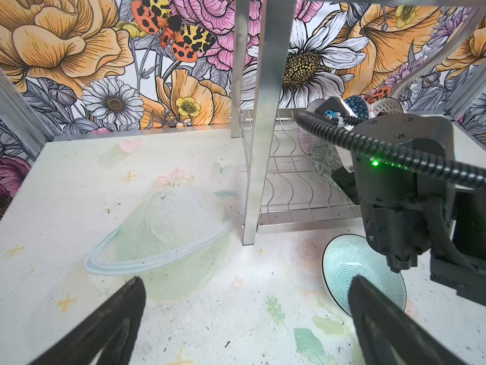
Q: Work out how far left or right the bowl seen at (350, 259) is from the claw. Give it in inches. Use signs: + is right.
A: +6.7
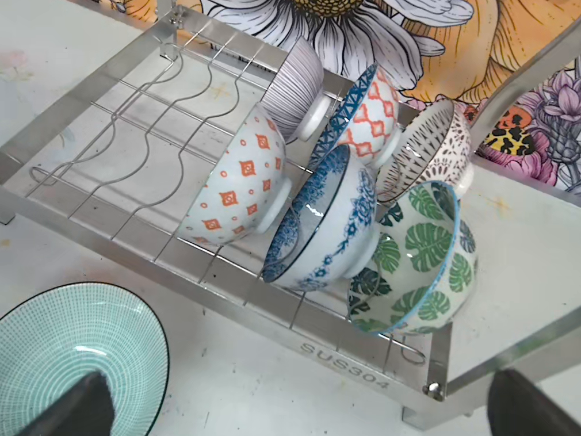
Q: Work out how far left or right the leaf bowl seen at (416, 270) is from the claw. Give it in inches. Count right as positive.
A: +4.1
